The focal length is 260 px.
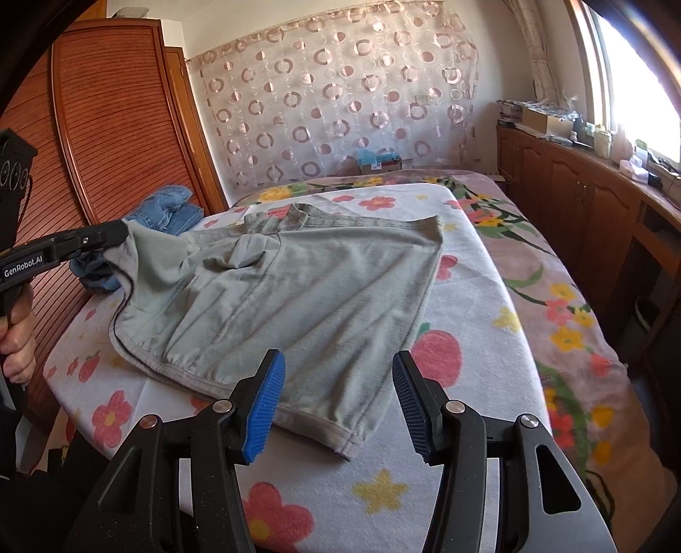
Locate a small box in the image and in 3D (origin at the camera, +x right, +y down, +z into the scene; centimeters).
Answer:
(379,159), at (31.0, -102.9, 184.7)

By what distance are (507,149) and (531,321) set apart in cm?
178.9

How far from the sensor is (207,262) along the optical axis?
1.049 feet

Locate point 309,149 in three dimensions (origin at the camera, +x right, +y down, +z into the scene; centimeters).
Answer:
(-25.3, -120.2, 198.6)

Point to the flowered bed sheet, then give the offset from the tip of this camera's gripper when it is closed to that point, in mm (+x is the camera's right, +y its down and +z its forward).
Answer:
[481, 323], offset (110, -12, 55)

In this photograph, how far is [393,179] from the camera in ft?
4.373

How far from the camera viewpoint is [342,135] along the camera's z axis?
188.6 centimetres

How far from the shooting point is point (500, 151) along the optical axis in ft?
5.405

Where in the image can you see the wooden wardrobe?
(110, 140)

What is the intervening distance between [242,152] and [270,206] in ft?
6.694

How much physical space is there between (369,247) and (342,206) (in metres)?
0.147

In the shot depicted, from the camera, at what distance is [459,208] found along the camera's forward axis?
340mm

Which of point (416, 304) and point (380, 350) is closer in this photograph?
point (380, 350)

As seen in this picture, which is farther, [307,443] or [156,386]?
[156,386]

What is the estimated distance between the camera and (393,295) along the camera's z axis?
22.1 cm

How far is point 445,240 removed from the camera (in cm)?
28.0

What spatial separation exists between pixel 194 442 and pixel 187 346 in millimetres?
192

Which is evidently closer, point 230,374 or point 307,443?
point 307,443

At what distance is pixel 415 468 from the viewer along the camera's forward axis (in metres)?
0.118

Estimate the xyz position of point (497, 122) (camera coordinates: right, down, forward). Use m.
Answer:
(1.318, -1.411, 1.549)
